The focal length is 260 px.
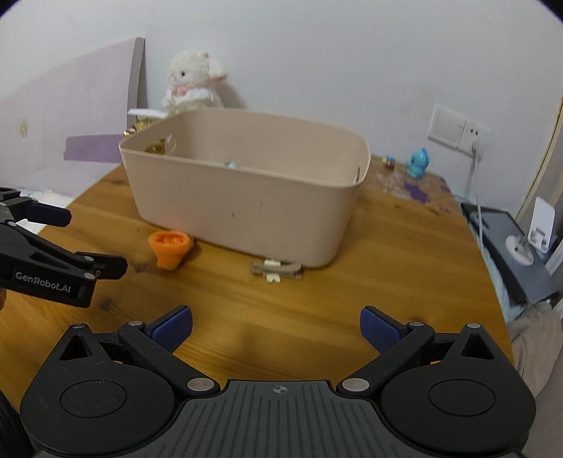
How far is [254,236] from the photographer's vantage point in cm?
27.2

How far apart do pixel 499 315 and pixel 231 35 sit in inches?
30.01

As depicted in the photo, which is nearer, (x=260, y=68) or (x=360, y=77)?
(x=360, y=77)

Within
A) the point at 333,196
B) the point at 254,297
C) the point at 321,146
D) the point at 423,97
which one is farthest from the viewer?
the point at 423,97

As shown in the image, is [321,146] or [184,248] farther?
[321,146]

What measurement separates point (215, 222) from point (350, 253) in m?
0.17

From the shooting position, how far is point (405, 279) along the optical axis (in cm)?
30.0

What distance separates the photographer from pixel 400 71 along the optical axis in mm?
447

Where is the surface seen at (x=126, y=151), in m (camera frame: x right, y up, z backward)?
(-0.169, 0.107, -0.244)

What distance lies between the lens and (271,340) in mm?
232

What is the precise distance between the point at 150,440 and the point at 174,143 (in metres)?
0.42

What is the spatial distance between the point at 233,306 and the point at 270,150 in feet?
0.86

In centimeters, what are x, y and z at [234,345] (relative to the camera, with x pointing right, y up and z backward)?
(-4.0, -8.7, -22.5)

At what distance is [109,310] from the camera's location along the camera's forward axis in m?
0.23

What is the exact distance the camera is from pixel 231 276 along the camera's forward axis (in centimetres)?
28.4

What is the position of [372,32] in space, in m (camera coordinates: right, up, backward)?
(0.206, 0.471, -0.404)

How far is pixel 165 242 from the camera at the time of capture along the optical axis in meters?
0.29

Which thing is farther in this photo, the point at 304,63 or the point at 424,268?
the point at 304,63

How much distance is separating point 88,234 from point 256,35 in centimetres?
54.9

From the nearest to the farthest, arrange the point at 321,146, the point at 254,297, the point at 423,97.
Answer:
the point at 254,297 < the point at 321,146 < the point at 423,97

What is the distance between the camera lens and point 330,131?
358 mm

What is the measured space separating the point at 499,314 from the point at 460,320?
8.5 cm

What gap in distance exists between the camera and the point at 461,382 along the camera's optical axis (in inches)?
1.94
